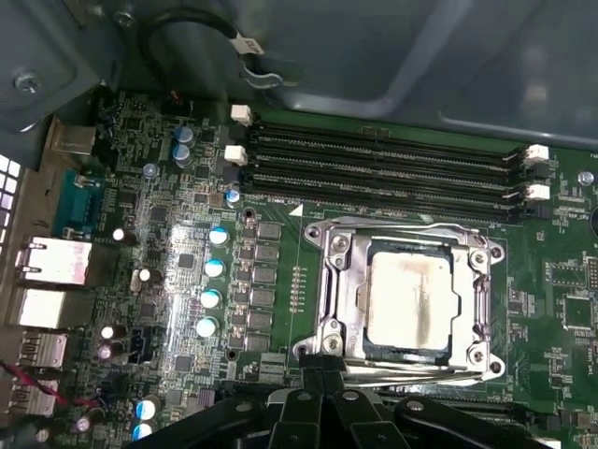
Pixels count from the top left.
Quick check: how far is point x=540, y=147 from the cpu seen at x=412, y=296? 3.9 in
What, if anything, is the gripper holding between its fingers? The gripper doesn't appear to be holding anything.
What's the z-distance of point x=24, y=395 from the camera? 5.7 in
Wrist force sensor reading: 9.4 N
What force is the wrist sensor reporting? 9.4 N
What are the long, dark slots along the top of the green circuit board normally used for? They are normally used for plugging in memory (RAM) modules.
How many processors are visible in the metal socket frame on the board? One
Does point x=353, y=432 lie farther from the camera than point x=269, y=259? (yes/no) No
